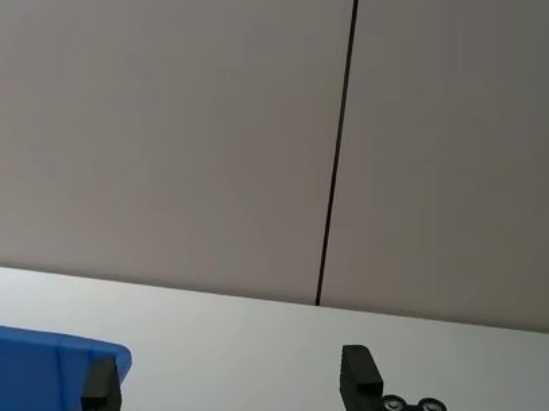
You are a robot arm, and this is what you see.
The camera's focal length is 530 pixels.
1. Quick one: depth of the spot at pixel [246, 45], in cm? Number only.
49.2
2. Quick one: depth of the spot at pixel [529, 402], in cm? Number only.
45.7
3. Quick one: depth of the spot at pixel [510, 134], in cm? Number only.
50.2
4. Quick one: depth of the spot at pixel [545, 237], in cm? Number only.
53.2
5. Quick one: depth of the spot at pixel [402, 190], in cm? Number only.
52.8
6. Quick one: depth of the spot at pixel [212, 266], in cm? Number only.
57.2
